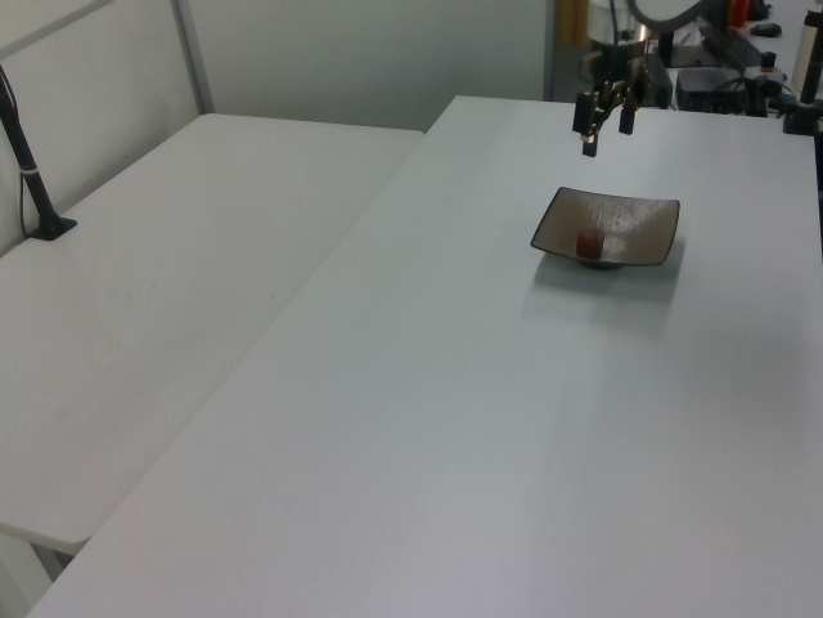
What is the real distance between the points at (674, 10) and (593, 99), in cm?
20.1
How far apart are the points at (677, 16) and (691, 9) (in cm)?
1.7
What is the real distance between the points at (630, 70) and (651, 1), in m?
0.18
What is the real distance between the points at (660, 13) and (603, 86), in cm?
19.6
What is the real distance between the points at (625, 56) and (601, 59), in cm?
3.4
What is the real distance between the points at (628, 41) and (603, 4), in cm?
6.0
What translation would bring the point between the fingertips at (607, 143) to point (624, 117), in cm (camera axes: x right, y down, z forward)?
2.8, -4.1, 0.8
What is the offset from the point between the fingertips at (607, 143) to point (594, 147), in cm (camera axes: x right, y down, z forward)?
-2.9, 1.4, -4.1
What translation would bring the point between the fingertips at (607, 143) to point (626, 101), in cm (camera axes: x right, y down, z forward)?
2.3, -5.9, -2.6
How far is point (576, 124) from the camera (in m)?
1.14
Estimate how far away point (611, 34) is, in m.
1.06
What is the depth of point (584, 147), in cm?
117.4
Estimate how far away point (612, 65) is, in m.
1.09
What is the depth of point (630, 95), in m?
1.16
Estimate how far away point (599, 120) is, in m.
1.14
